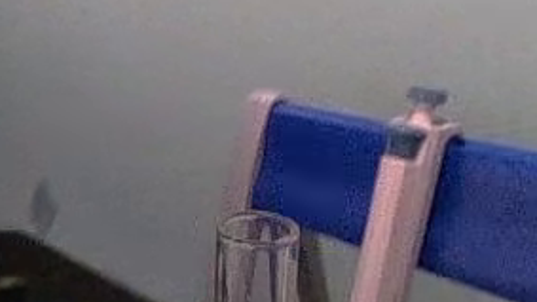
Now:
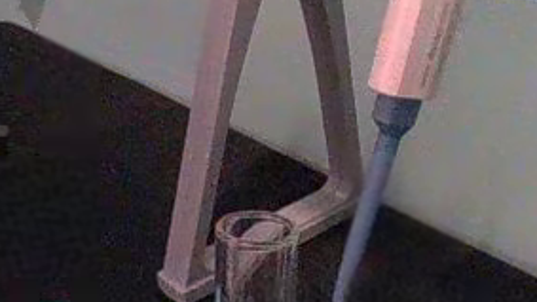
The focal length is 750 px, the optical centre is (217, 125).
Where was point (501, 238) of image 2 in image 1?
out of view
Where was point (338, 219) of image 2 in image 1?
out of view
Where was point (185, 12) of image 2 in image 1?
[184, 237]
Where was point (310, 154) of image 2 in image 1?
out of view
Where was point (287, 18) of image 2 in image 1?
hidden
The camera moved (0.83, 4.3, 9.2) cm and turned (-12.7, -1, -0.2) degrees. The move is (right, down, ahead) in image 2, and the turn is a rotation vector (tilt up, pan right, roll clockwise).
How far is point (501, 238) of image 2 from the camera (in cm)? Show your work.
Match in image 1: out of view, so can't triangulate
Depth by eye ≈ 46.5 cm
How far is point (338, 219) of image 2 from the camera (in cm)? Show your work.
Match in image 1: out of view, so can't triangulate
Depth by eye ≈ 50.1 cm
